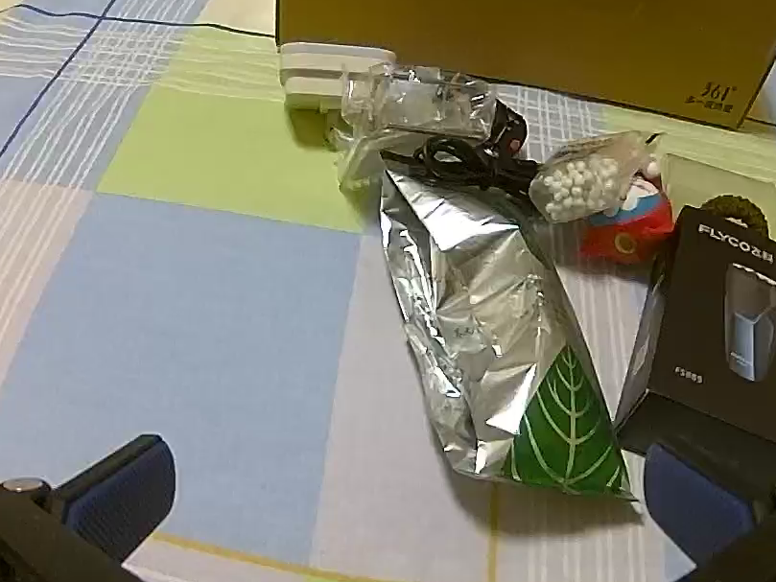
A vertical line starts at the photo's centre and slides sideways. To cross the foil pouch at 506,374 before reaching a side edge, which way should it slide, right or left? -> Right.
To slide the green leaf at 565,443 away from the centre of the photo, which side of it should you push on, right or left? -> Left.
